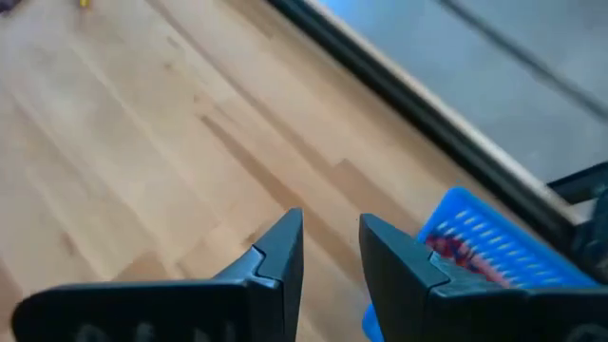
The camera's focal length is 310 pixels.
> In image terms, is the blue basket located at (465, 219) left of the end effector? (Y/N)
N
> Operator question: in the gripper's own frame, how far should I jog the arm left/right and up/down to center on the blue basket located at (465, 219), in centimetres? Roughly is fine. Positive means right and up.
(10, -5)
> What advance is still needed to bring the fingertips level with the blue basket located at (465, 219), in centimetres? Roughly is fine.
9
